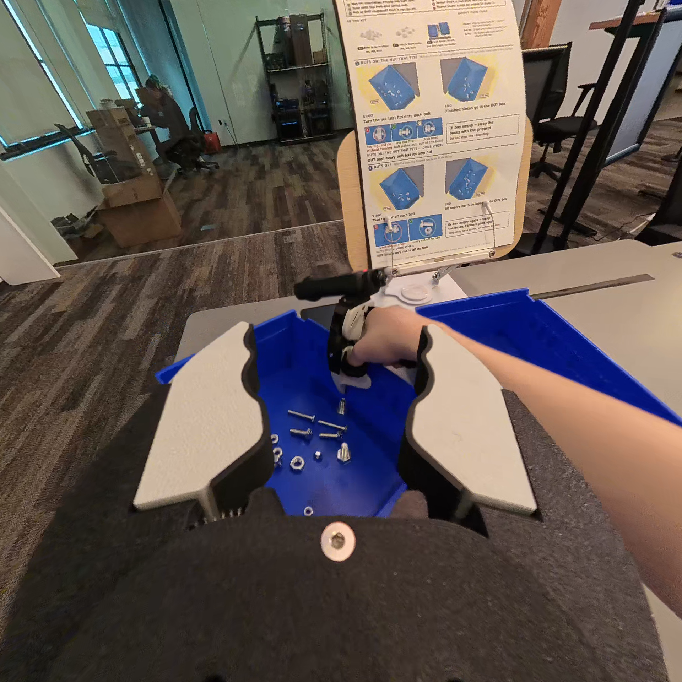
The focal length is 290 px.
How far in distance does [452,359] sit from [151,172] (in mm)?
5735

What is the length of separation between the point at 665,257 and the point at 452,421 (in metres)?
1.05

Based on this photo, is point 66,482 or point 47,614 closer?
point 47,614

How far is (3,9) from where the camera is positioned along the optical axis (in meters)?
3.05

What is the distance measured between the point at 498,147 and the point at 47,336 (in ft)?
8.73

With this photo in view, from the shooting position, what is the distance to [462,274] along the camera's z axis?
0.74 m

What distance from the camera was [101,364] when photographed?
166.4cm

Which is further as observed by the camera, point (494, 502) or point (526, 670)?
point (494, 502)

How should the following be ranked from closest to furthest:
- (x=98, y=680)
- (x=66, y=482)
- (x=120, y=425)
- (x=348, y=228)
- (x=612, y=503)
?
(x=98, y=680) → (x=612, y=503) → (x=348, y=228) → (x=66, y=482) → (x=120, y=425)

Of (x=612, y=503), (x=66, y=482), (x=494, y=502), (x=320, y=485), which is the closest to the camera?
(x=494, y=502)

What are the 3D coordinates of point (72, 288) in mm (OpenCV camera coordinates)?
(-2219, -433, 2366)

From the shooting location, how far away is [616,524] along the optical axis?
0.19 meters

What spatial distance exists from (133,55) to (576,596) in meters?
7.83

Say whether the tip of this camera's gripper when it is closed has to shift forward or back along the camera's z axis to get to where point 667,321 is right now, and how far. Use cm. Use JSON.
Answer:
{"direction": "forward", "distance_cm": 42.5}

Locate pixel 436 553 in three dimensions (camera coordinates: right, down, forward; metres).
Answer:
(0.016, 0.036, 0.048)

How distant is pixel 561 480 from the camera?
64 mm

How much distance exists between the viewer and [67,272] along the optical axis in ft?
8.50

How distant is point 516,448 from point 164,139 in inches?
259.29

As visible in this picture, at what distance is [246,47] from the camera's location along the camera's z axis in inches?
196.66

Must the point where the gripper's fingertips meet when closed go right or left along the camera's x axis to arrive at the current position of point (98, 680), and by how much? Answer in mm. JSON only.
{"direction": "left", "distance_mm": 30}

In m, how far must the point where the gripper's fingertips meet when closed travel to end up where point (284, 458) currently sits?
0.32

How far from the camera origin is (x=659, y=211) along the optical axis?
1.11m

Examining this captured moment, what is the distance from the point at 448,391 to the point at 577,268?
872mm

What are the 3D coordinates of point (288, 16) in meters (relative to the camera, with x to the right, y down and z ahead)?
(-0.870, -5.390, 4.753)

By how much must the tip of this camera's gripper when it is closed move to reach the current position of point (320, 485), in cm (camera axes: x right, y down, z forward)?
(-2.6, 19.9, 23.6)

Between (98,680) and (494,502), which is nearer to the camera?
(98,680)

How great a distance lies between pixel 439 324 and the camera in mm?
308
